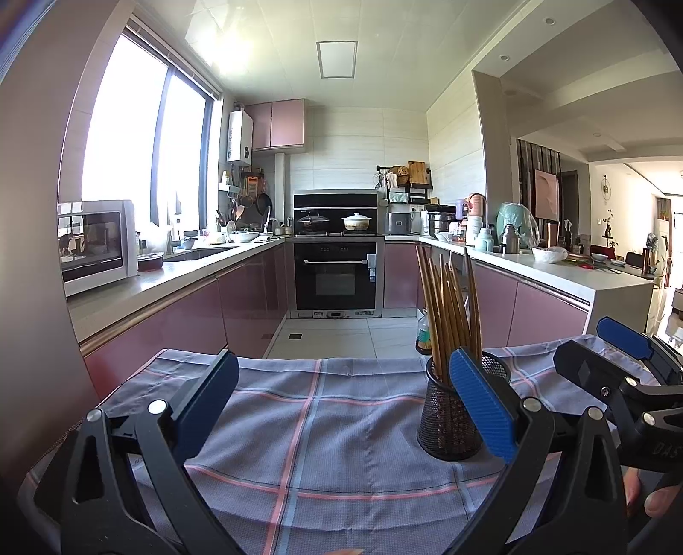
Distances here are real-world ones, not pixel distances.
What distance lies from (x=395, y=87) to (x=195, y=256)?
2334 millimetres

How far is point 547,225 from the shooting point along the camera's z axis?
41.25 inches

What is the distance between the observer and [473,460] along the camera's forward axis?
202mm

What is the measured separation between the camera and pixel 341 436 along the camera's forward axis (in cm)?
25.7

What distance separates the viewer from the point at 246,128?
222.7cm

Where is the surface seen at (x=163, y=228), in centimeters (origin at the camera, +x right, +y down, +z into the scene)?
(-102.3, -27.1, 122.0)

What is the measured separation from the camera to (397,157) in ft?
9.017

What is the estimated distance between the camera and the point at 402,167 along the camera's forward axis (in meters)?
2.726

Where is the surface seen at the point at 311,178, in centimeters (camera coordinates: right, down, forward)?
(-36.0, -109.6, 279.6)

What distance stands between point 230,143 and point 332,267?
1.572m

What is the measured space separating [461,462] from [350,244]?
2240 millimetres

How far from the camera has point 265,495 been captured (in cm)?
17.0

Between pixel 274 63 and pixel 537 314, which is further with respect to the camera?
pixel 274 63

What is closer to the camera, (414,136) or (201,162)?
(201,162)

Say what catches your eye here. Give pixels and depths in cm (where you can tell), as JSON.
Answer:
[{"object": "black oven", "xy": [335, 278], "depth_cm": 245.9}, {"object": "holder", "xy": [459, 410]}]

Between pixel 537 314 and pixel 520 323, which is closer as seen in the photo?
pixel 537 314

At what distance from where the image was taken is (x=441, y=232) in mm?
1949

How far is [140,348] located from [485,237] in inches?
68.48
